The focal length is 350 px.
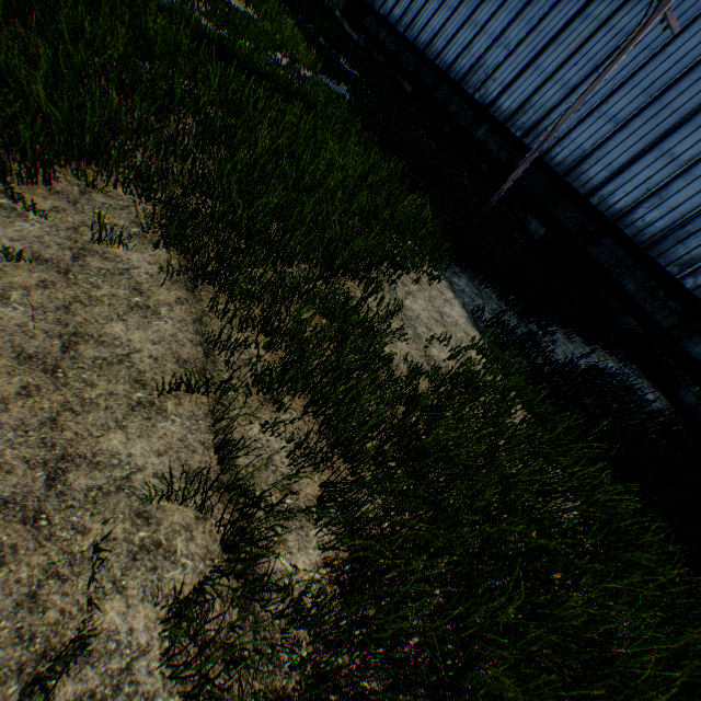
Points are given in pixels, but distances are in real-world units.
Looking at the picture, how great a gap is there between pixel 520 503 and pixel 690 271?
11841mm

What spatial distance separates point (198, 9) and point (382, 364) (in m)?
11.7

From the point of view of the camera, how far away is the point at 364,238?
5.55 meters

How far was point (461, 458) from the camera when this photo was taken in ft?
12.5

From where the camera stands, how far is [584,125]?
44.9 ft

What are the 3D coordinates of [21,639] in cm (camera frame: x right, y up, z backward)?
(-160, -140, -170)

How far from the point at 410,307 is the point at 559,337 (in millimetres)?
5159

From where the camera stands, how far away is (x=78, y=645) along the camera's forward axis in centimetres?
166

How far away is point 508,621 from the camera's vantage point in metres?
2.87

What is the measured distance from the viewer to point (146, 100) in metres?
4.72

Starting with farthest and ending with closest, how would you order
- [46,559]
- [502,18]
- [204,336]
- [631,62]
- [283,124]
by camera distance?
1. [502,18]
2. [631,62]
3. [283,124]
4. [204,336]
5. [46,559]

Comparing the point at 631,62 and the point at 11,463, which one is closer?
the point at 11,463

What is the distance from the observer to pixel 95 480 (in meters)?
2.23

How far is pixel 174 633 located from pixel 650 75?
19.4 metres

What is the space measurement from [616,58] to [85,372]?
12281 millimetres

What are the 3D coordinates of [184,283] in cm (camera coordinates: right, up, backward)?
(-170, 69, -359)

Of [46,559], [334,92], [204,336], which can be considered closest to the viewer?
[46,559]

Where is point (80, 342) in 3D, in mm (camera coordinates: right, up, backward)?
(-2078, 63, -2697)

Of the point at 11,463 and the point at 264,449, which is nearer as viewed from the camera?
the point at 11,463

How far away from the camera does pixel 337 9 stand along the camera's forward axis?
27594 millimetres

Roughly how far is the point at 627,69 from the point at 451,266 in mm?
12843

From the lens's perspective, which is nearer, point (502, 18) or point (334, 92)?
point (334, 92)

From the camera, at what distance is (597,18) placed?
1411 centimetres
